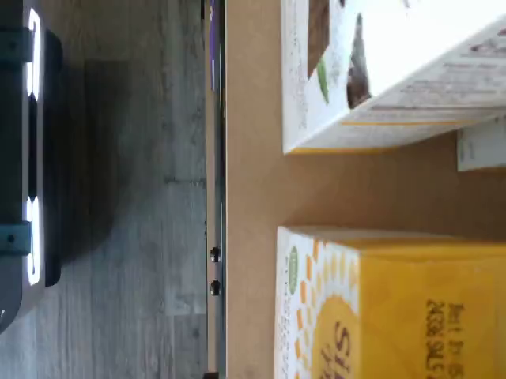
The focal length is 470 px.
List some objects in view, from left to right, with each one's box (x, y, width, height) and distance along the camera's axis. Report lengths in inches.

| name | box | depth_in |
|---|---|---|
| black robot base | [0, 0, 62, 334] | 23.3 |
| yellow tea box | [274, 227, 232, 152] | 4.6 |
| yellow tea box | [281, 0, 225, 153] | 4.8 |
| white cardboard box | [458, 116, 48, 55] | 9.2 |

